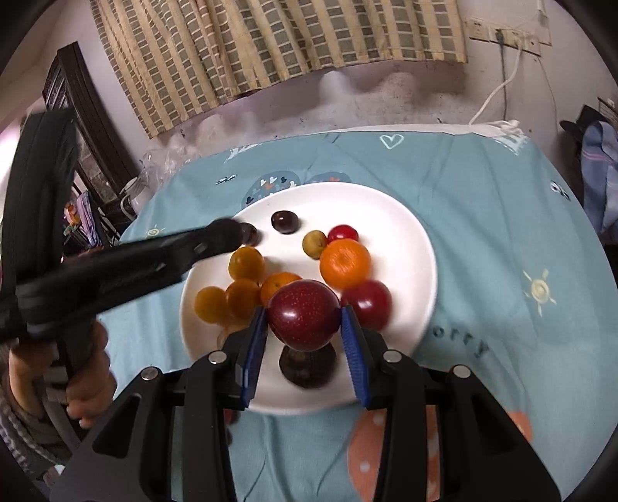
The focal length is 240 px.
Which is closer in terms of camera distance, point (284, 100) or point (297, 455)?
point (297, 455)

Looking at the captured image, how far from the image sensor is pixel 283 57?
1.878 ft

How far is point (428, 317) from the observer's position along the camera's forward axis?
0.15 m

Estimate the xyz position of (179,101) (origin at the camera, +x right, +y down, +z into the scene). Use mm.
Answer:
(-582, -691, 807)

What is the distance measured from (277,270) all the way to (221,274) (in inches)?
2.86

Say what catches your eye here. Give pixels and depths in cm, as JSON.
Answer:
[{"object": "red apple", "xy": [303, 318], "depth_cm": 11.1}, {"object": "dark plum", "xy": [308, 366], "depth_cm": 15.6}]

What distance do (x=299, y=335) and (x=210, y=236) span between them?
0.07 meters

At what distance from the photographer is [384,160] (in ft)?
1.08

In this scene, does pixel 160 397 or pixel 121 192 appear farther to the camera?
pixel 121 192

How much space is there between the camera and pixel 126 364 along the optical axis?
23.0 cm

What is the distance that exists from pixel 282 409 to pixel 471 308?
0.548 ft

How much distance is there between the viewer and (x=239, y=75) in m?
0.63

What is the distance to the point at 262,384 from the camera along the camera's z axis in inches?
6.85

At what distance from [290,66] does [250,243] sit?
2.203 ft

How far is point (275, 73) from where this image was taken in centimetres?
60.5

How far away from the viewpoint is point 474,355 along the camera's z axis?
0.444 feet

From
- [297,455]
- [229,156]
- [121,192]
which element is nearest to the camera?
[297,455]

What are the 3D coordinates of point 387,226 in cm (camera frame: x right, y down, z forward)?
(8.2, -2.6, 22.9)
